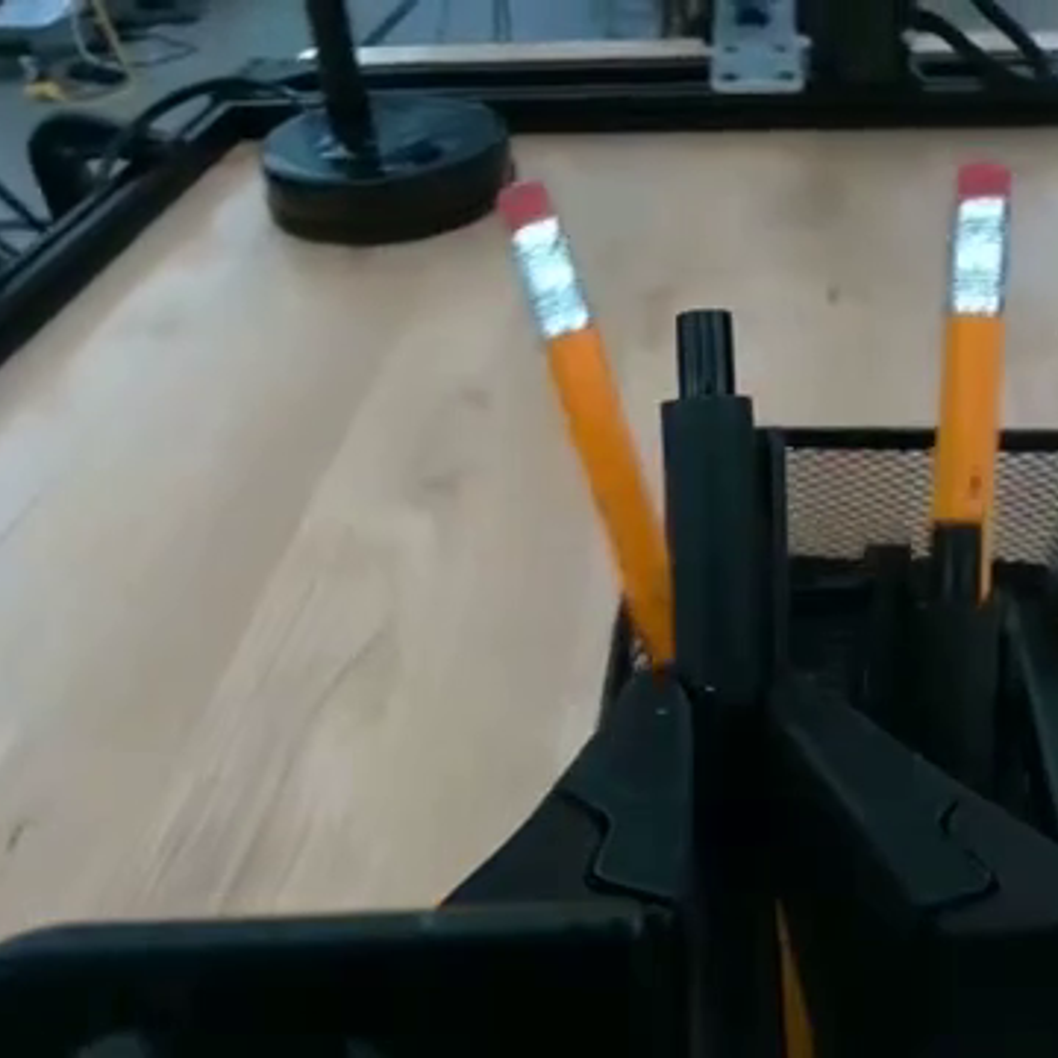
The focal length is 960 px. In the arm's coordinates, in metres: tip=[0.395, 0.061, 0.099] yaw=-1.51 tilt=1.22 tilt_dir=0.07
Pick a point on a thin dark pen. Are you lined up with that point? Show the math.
Thin dark pen: pixel (700, 468)
Spot straight below the gripper: (725, 705)
Gap right in the picture ≈ -0.002 m
Gap up in the picture ≈ 0.012 m
Picture right, in the arm's axes = (cos(yaw), sin(yaw)) = (cos(-1.51), sin(-1.51)) = (0.061, -0.998)
Picture up, in the arm's axes = (-sin(yaw), cos(yaw)) = (0.998, 0.061)
Move = gap right * picture right + gap up * picture up = -0.002 * (0.061, -0.998) + 0.012 * (0.998, 0.061) = (0.012, 0.003) m
New position = tip + move = (0.395, 0.061) + (0.012, 0.003) = (0.407, 0.064) m
Distance to move = sqrt(0.012^2 + 0.003^2) = 0.012 m
Lined up (within 0.02 m)? 0.012 < 0.02, so yes
